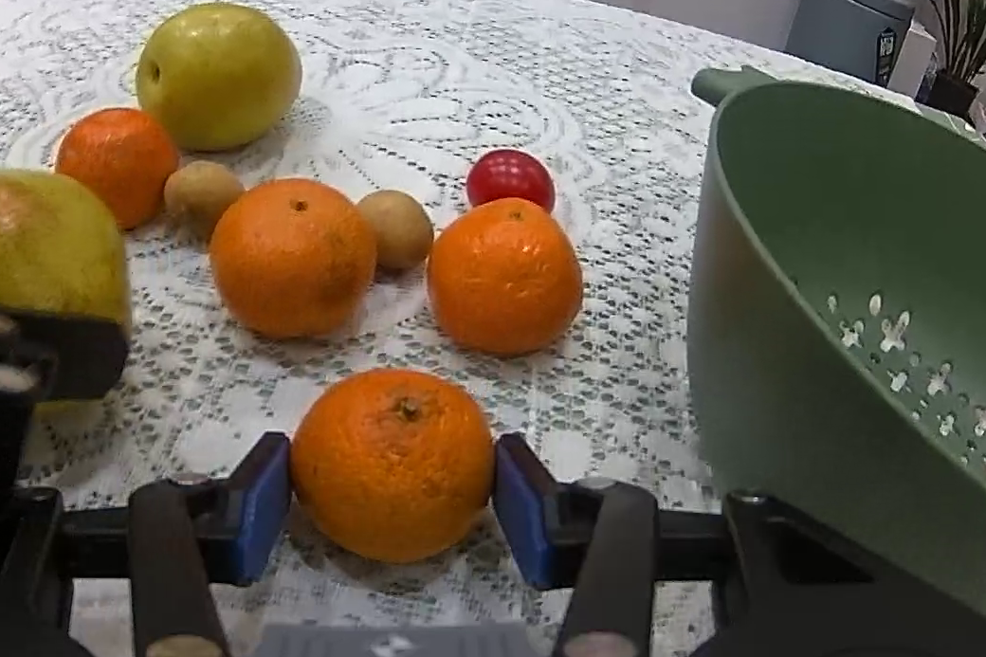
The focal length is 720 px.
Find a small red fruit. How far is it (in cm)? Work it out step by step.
Pixel: (502, 174)
Edges: (467, 176), (552, 182)
Size in pixels = √((552 − 467)² + (182 − 176)²) = 85 px
Actual size ≈ 3.0 cm
Distance = focal length × actual size / size in pixels = 720 × 3.0 / 85 = 25.4 cm
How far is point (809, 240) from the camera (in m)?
0.224
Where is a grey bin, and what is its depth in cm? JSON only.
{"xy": [849, 25], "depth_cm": 112.4}
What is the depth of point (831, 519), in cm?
11.0
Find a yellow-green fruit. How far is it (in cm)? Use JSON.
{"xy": [217, 72], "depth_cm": 24.3}
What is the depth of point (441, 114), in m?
0.325
